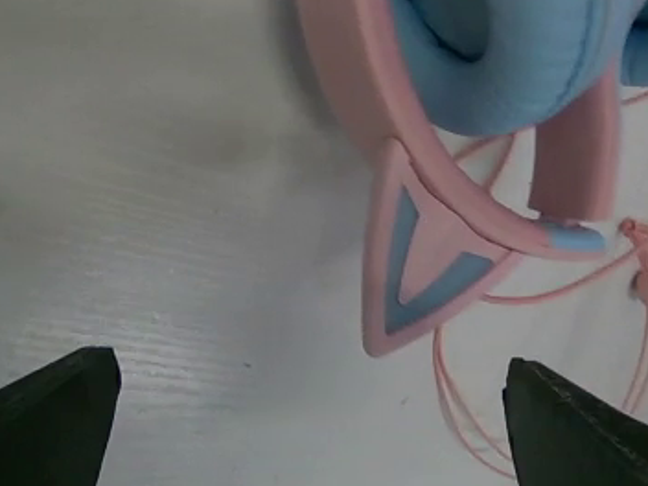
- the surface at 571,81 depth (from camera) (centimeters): 16
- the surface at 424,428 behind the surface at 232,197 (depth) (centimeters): 8
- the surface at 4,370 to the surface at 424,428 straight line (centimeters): 16
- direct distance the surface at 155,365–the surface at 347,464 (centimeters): 10
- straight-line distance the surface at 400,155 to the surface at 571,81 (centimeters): 4
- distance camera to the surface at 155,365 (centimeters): 21
